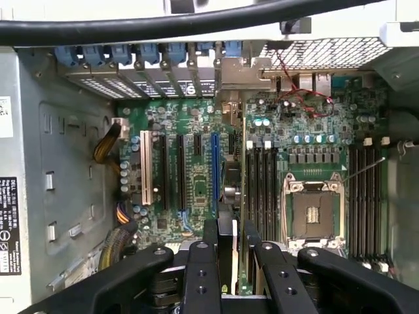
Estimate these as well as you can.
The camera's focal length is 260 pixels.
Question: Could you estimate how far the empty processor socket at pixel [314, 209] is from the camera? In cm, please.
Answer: 30.8 cm

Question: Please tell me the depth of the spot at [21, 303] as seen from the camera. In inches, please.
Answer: 6.6 in

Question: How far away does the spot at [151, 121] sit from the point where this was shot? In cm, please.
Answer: 30.8 cm

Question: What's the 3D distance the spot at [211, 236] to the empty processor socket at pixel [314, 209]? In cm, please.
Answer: 22.1 cm

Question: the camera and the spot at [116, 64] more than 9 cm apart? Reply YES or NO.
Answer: YES

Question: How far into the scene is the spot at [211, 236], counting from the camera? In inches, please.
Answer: 5.0 in

